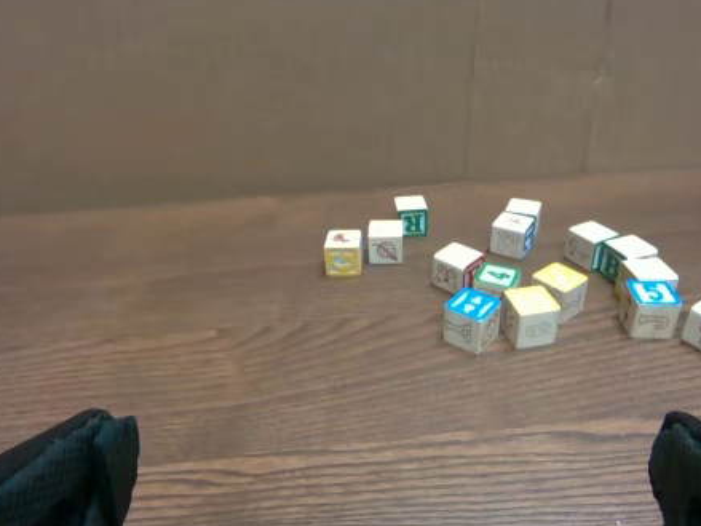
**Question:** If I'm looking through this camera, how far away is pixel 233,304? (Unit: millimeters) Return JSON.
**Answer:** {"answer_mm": 432}

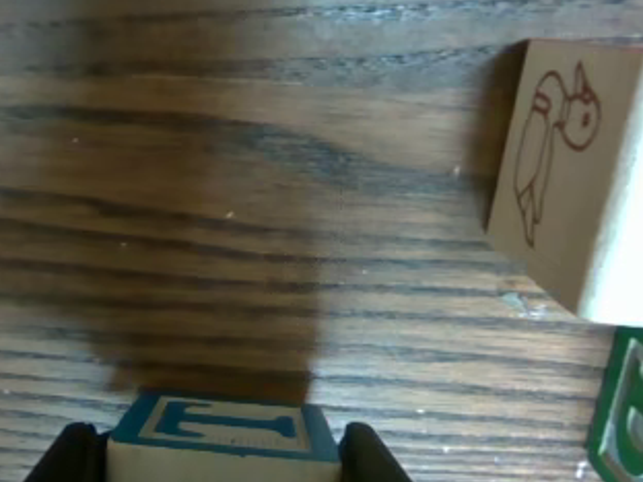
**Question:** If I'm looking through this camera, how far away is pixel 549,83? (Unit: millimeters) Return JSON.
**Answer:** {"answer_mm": 94}

